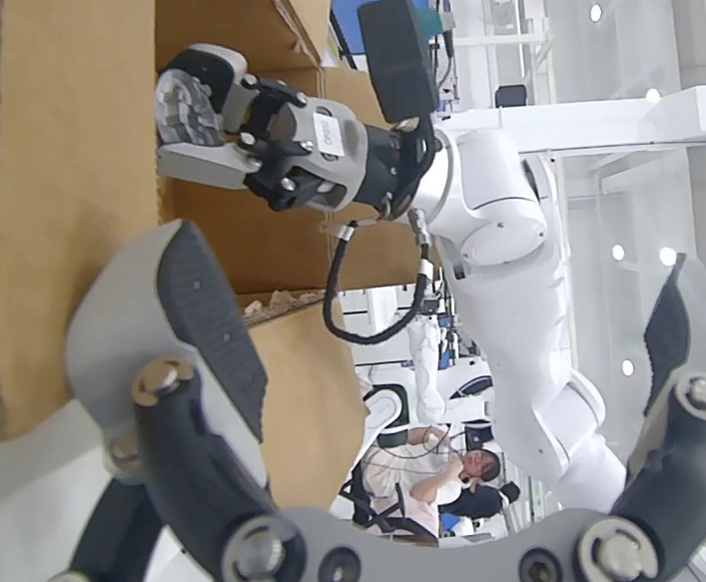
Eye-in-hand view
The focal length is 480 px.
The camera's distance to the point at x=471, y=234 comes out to 364 mm.
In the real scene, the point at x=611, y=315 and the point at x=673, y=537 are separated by 6730 mm, point to point.
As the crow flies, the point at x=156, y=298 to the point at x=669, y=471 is 92 mm.
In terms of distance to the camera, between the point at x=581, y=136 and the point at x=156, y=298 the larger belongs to the point at x=581, y=136.
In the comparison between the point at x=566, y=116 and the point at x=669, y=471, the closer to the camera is the point at x=669, y=471.
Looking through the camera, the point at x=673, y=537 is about 58 mm away.
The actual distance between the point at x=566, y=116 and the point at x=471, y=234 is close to 4886 mm.
